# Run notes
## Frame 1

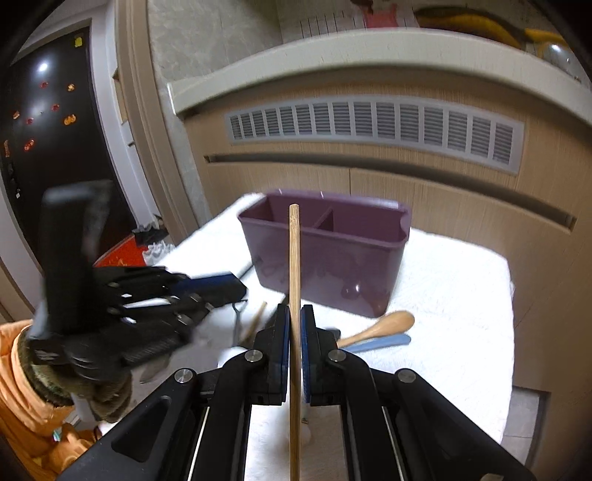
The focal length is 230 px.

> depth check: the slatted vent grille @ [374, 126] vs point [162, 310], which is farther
The slatted vent grille @ [374, 126].
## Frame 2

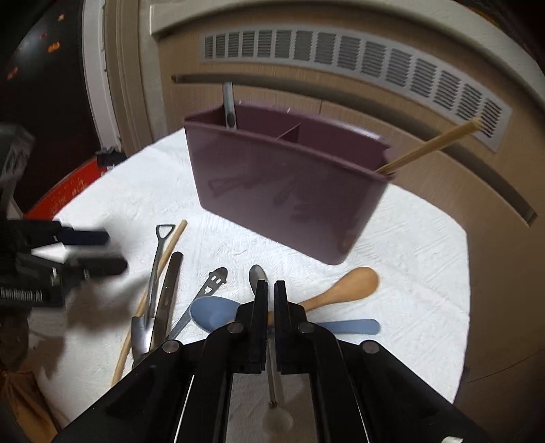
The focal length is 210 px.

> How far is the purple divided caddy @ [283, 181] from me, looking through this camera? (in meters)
0.158 m.
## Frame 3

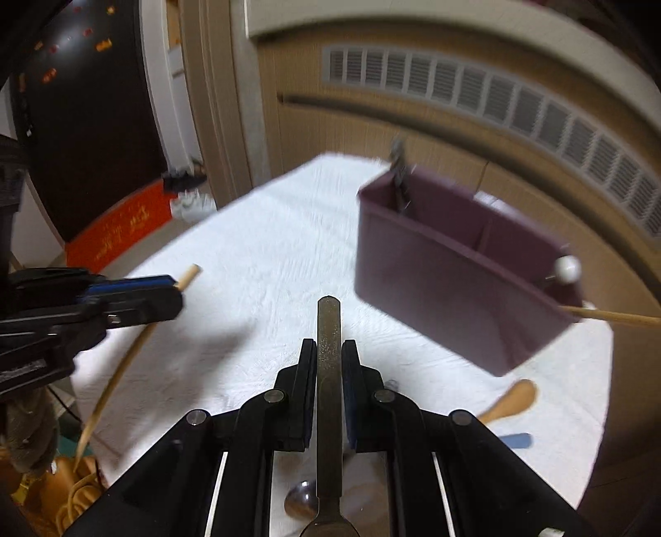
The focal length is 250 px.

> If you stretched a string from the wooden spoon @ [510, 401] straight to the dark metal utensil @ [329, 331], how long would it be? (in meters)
0.188 m.
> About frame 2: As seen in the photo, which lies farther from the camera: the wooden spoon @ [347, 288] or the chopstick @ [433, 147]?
The wooden spoon.
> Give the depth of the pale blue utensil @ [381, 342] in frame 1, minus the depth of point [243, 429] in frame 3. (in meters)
0.156 m.
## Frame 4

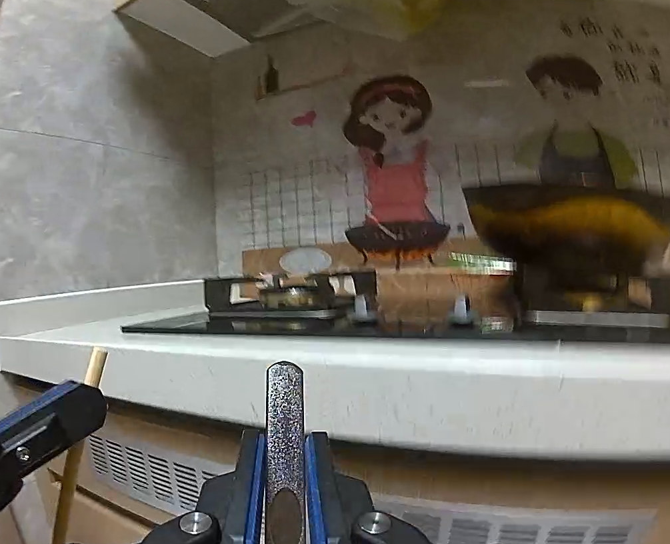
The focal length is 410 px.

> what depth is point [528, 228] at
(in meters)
0.430 m.
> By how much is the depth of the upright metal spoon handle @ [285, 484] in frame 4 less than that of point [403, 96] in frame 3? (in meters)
0.196 m.
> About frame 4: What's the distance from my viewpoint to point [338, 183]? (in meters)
0.901 m.
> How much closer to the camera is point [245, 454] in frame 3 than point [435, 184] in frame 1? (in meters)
0.258 m.
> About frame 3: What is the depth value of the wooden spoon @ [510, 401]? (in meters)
0.164 m.
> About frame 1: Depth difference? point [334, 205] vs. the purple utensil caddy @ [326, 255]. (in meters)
0.048 m.
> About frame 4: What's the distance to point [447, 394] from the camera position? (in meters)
0.232 m.
